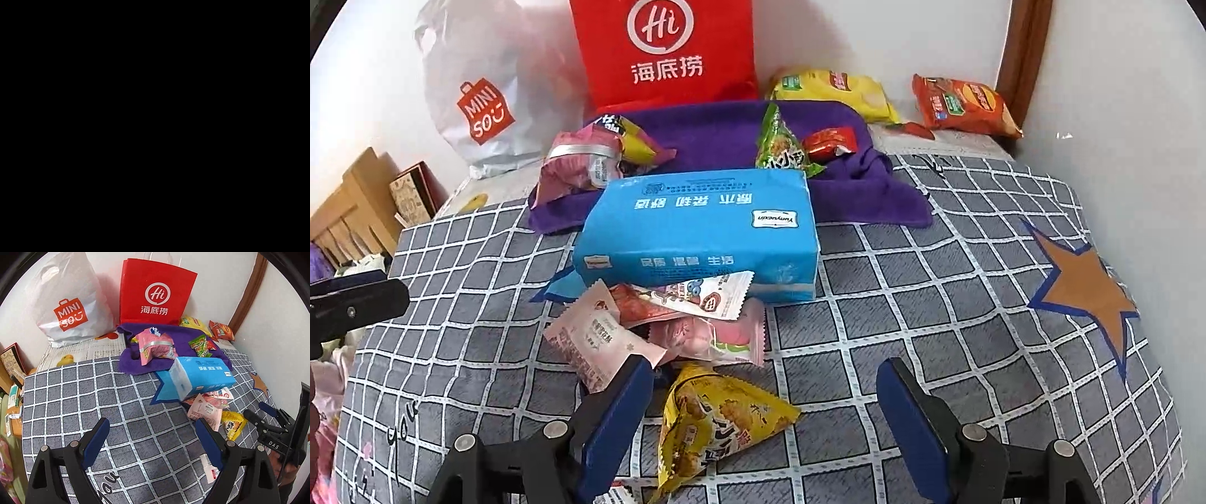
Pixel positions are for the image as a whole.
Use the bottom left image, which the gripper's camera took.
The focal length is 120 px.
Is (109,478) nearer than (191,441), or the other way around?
(109,478)

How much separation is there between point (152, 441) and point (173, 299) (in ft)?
1.382

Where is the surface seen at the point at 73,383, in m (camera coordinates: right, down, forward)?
(-0.177, -0.007, 0.225)

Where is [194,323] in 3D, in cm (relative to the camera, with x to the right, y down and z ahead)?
(19.0, -28.7, 46.5)

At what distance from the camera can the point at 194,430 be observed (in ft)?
0.719

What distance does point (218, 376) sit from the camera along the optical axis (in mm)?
246

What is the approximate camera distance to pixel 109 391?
23.4cm

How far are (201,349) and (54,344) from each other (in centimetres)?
48.5

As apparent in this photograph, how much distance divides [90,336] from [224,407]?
1.440 ft

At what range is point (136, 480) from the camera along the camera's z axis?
146 mm

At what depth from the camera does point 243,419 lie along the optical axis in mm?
181

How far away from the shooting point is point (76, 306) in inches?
8.51

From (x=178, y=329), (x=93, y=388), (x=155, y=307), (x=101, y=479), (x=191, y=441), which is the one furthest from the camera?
(x=178, y=329)

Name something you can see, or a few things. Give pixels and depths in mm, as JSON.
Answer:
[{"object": "grey checked bedcover", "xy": [77, 397], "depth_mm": 212}]

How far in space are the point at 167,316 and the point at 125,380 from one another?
29.2cm

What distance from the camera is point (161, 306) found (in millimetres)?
342

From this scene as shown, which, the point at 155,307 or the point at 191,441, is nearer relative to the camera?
the point at 191,441

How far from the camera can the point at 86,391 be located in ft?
0.736
